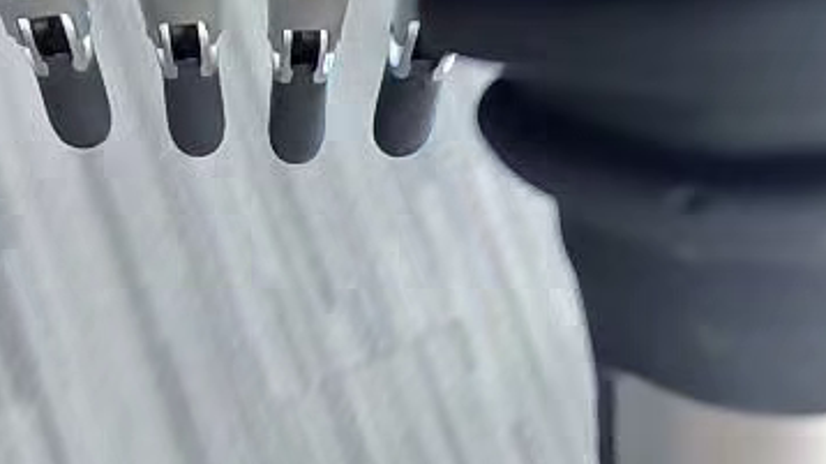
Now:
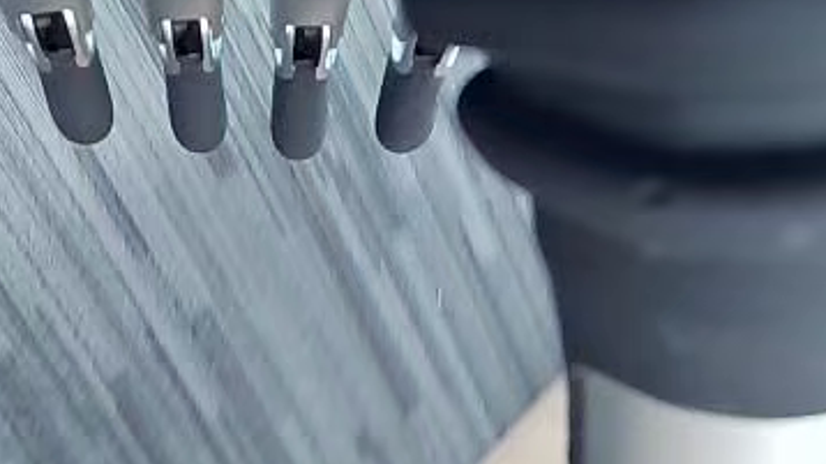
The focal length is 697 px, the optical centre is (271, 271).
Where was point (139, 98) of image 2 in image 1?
out of view
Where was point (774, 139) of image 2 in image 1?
on the gripper
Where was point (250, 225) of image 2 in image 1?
out of view
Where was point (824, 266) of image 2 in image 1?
on the gripper
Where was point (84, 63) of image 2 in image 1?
on the gripper
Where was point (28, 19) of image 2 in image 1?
on the gripper
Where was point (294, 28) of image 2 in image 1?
on the gripper
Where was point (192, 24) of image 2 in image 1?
on the gripper
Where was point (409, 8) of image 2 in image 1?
on the gripper
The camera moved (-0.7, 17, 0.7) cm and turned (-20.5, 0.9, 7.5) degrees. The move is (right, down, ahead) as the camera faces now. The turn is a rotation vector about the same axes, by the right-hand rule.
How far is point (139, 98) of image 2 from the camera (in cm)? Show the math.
In image 1: out of view, so can't triangulate
Estimated depth: about 66.5 cm
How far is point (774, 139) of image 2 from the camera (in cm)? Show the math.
In image 1: it moves with the camera, so can't triangulate
Estimated depth: about 4.4 cm
